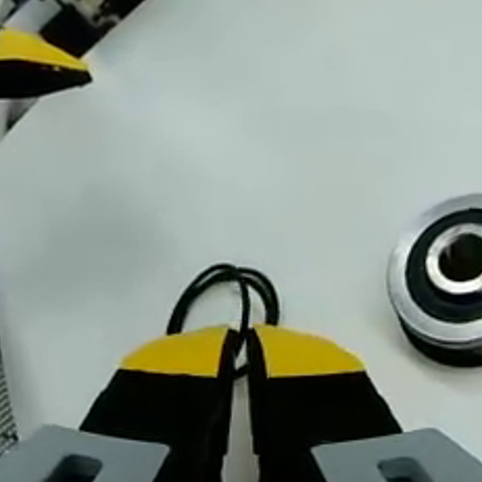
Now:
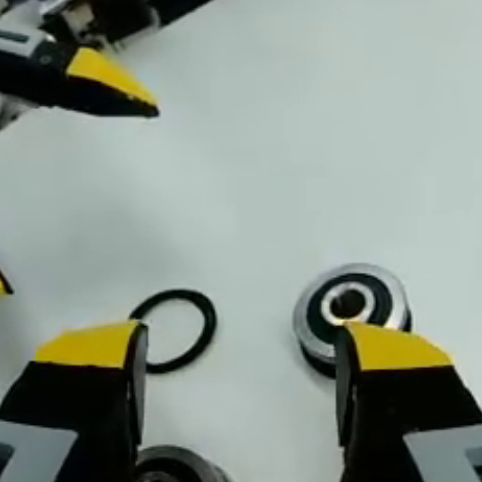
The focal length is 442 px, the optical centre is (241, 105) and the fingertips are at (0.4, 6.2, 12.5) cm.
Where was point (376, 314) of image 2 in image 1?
out of view
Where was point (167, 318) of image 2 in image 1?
[216, 308]
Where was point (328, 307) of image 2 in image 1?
[436, 264]
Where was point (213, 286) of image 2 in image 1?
[265, 261]
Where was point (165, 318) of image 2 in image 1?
[213, 309]
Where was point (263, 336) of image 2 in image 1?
[346, 313]
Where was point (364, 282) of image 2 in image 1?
out of view
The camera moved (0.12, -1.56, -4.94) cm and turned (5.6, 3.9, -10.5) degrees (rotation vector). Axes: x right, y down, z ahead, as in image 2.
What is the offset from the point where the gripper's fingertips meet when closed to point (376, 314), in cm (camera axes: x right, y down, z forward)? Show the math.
Match in image 1: out of view, so can't triangulate
Depth by eye ~ 13.6 cm
Right of the camera ~ 4.7 cm
Down from the camera ~ 7.2 cm
Offset = (right, down, depth) - fingertips = (4.7, 7.2, 13.6) - (0.4, 6.2, 12.5) = (4.3, 1.0, 1.1) cm
Is that point where the fingertips would close? maybe
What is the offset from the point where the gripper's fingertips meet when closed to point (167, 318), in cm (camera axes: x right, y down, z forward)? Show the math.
Match in image 1: (216, 308)
Lens distortion: too large to triangulate
Depth by eye ~ 18.7 cm
Right of the camera ~ -3.4 cm
Down from the camera ~ 9.9 cm
Offset = (right, down, depth) - fingertips = (-3.4, 9.9, 18.7) - (0.4, 6.2, 12.5) = (-3.8, 3.7, 6.2) cm
Is that point where the fingertips would close? no
